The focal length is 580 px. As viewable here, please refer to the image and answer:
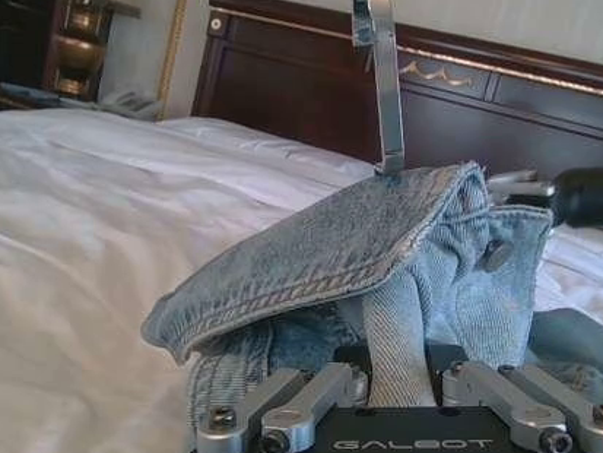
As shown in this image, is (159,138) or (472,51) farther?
(472,51)

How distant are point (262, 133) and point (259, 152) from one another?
0.34 meters

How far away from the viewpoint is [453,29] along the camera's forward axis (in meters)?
2.03

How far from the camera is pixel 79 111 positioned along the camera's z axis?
1.60 meters

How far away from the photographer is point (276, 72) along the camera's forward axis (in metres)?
2.31

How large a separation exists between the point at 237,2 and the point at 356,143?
29.78 inches

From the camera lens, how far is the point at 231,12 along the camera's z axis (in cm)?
236.4

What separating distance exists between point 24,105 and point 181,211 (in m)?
1.52

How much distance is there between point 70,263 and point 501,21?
180.6 cm

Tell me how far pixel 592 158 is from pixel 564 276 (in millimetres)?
982

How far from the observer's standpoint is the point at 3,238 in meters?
0.61

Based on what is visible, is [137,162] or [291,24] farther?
[291,24]

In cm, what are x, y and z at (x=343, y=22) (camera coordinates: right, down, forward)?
(15.9, -76.1, 214.0)

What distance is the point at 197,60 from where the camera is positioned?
8.298 feet

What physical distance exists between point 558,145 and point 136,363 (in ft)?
5.73

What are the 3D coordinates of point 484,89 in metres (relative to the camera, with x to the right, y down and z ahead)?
(0.636, -0.478, 1.953)

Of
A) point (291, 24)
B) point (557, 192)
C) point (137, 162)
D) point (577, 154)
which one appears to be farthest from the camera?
point (291, 24)

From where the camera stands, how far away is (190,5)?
252.7 cm

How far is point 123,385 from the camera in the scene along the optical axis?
436mm

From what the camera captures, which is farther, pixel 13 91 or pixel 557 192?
pixel 13 91

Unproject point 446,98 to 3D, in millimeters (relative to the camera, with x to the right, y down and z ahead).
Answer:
(516, -457, 2015)

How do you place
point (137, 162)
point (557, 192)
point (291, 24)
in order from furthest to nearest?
point (291, 24) > point (137, 162) > point (557, 192)

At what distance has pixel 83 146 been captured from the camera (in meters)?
1.36
